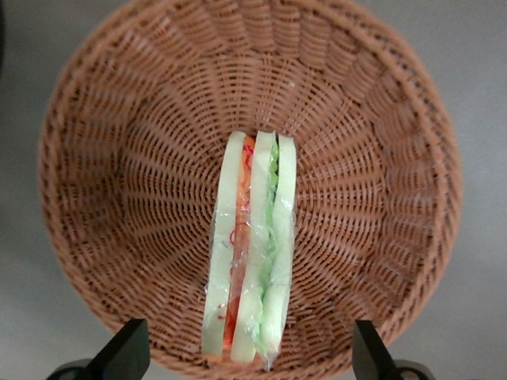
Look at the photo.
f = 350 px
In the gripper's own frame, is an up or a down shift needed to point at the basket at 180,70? Up
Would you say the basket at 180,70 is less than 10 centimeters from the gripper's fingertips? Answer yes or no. No
